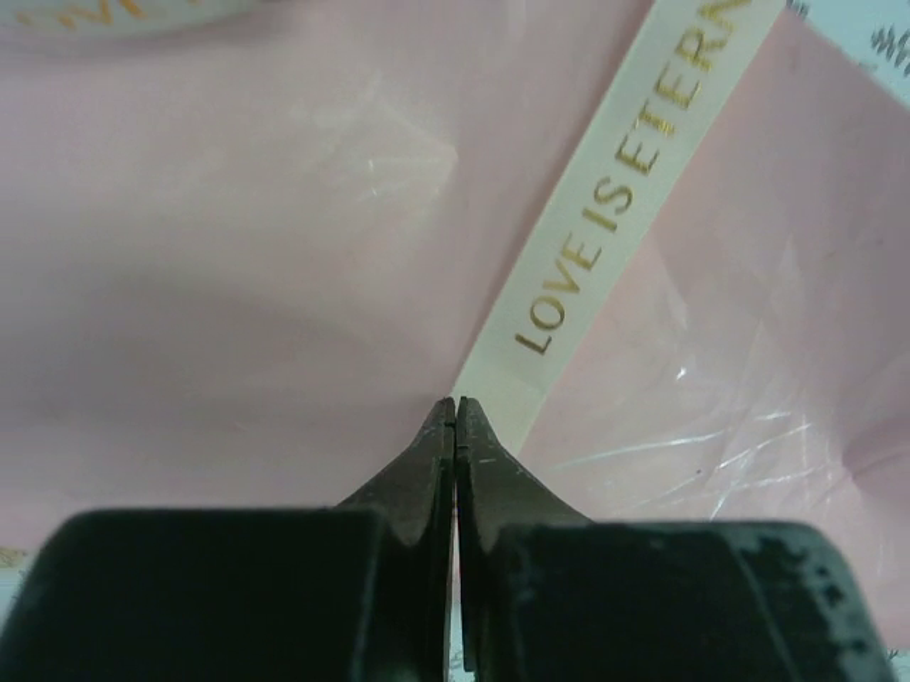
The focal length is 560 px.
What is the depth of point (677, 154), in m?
0.139
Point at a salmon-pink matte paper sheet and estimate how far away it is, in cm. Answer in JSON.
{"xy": [270, 212], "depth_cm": 14.9}
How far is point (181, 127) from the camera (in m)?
0.139
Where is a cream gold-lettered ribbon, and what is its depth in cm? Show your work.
Position in the image: (693, 49)
Edges: (563, 176), (649, 227)
Size in the image = √((649 - 563)² + (227 - 176)²) = 100 px
Physical size ≈ 2.6 cm
Depth = focal length · physical size / size in the image = 560 · 2.6 / 100 = 14.6 cm
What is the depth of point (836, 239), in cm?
14.2
